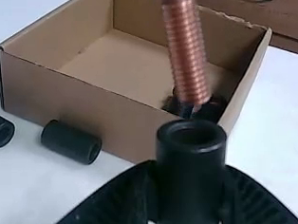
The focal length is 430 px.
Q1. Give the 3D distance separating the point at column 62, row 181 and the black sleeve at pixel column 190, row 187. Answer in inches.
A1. 6.6 in

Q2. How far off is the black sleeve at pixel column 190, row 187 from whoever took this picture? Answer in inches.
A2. 4.8 in

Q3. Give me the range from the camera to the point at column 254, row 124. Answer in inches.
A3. 13.4 in

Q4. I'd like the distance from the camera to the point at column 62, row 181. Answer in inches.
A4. 10.8 in

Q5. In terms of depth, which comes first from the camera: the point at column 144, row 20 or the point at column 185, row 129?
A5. the point at column 185, row 129

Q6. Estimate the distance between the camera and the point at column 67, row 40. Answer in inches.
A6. 14.9 in

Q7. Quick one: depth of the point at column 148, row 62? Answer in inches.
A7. 15.8 in

